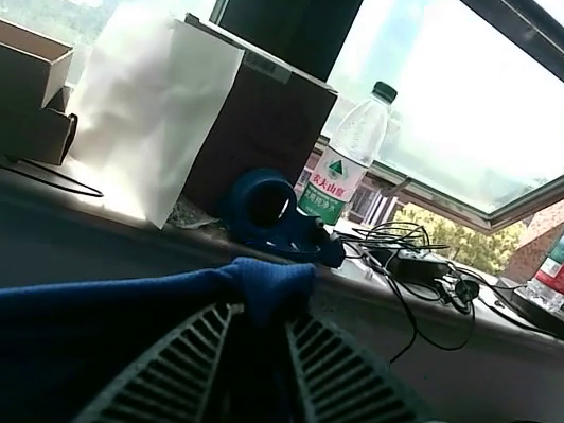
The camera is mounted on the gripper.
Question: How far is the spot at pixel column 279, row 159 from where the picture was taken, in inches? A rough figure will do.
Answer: 23 inches

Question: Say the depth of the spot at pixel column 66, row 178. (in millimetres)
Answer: 476 millimetres

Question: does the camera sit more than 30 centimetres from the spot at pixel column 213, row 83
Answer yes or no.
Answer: yes

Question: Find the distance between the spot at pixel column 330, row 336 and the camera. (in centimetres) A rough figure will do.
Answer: 11 centimetres

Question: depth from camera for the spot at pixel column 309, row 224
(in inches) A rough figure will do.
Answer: 24 inches

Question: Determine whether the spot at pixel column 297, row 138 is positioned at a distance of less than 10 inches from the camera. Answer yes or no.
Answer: no

